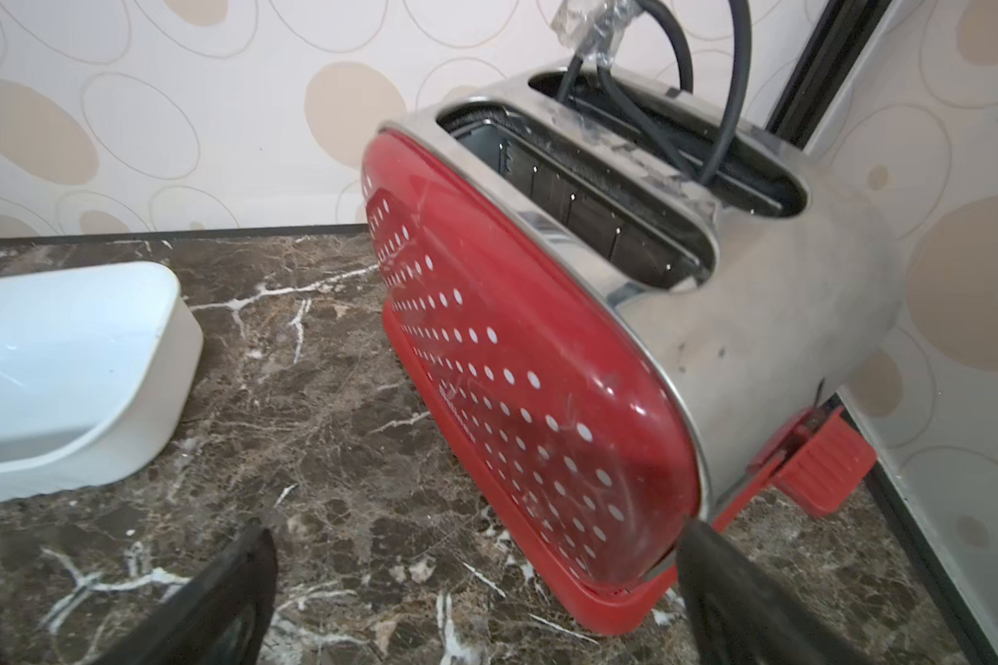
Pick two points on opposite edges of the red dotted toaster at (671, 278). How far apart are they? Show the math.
Physical size ≈ 24.6 cm
Edge pixels: (435, 419), (835, 181)
Apparent size = √((835 − 435)² + (419 − 181)²) = 465 px
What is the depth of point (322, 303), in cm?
39.5
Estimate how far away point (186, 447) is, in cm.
31.2
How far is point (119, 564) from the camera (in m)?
0.265
